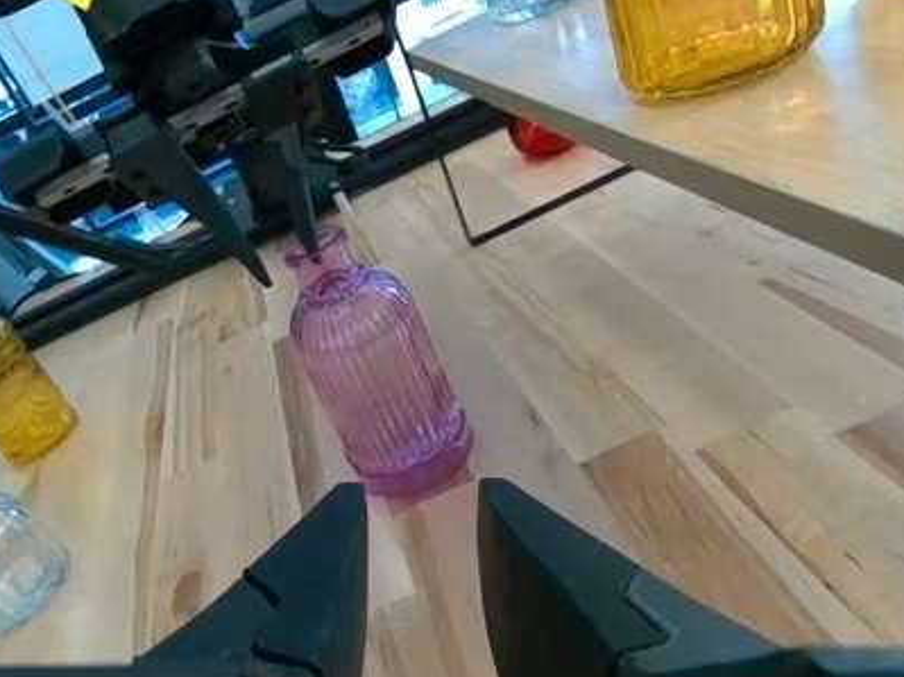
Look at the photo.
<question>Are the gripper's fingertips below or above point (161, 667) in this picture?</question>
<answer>above</answer>
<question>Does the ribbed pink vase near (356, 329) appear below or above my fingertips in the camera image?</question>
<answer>above</answer>
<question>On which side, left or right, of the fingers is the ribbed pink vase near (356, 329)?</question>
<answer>left</answer>
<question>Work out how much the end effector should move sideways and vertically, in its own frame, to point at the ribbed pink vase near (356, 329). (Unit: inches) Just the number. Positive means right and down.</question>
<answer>(-0.4, 1.2)</answer>
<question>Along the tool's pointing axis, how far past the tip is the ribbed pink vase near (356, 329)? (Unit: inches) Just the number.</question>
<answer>7.8</answer>
